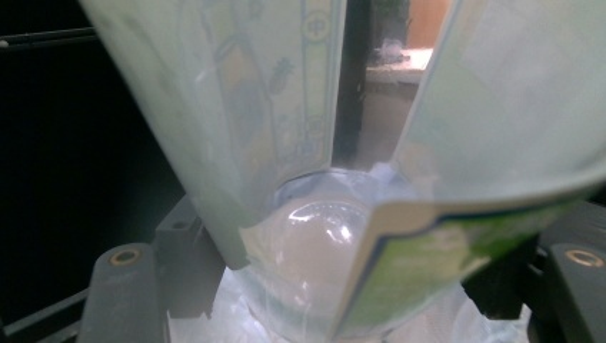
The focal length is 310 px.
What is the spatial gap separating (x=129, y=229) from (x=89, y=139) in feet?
1.373

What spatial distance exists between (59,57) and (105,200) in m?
0.525

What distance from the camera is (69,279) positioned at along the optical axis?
1208 mm

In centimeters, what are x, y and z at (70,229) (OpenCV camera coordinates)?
(-86.3, 21.7, 114.7)

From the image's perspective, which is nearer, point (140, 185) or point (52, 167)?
point (52, 167)

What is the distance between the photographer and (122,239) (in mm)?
1298

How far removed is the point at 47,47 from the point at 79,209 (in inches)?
22.05

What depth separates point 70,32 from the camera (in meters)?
0.951

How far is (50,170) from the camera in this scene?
1043 mm

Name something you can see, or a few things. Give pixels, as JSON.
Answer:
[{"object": "bottle", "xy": [315, 177]}]

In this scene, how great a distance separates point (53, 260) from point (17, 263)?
9.8cm

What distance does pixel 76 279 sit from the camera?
4.029ft

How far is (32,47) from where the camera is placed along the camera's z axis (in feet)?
2.965

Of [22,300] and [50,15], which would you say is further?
[22,300]

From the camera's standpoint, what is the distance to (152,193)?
1.314 meters

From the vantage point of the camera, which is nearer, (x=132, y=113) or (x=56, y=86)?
(x=56, y=86)

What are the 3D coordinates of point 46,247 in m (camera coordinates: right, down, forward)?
(-0.924, 0.278, 1.112)

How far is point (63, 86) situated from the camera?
3.231 ft
